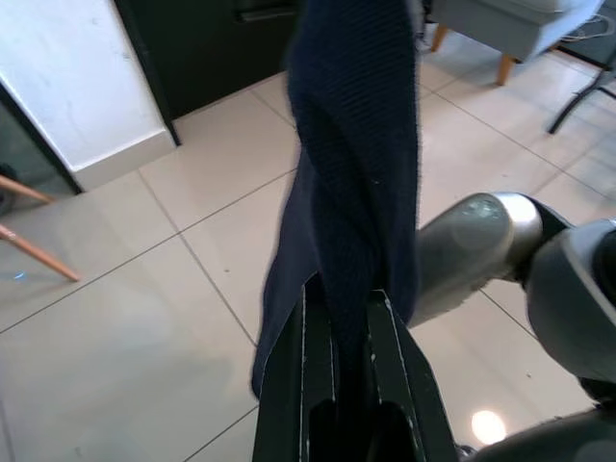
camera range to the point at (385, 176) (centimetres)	8.0
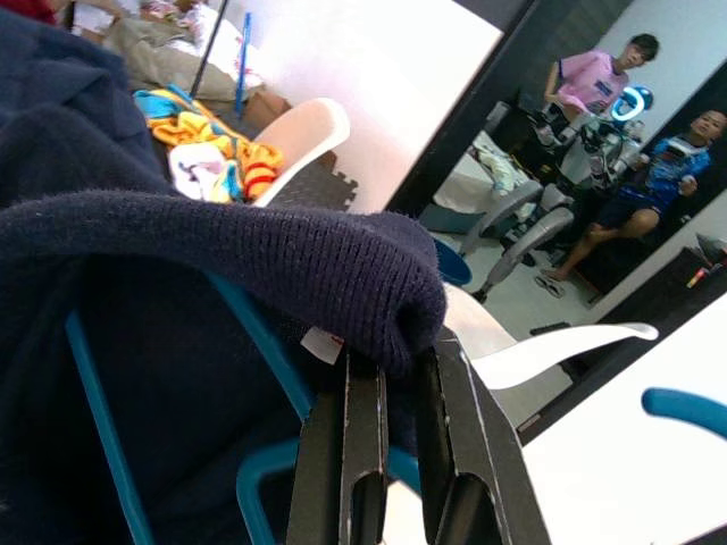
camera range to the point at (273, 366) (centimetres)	10.8
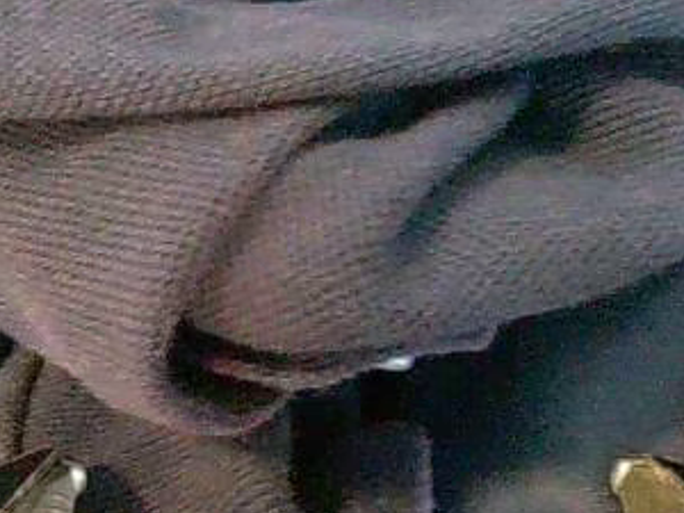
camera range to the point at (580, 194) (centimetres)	8.7
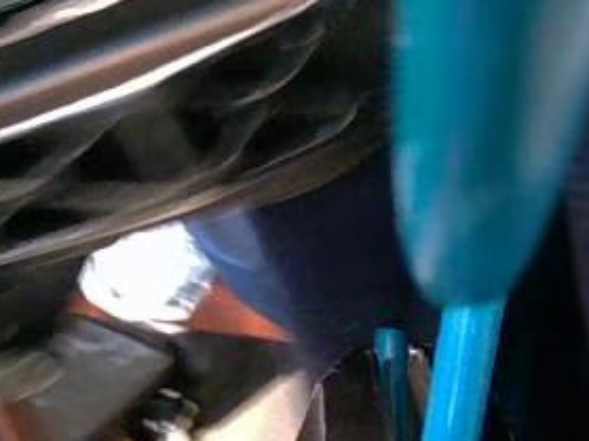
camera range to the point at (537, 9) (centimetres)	5.9
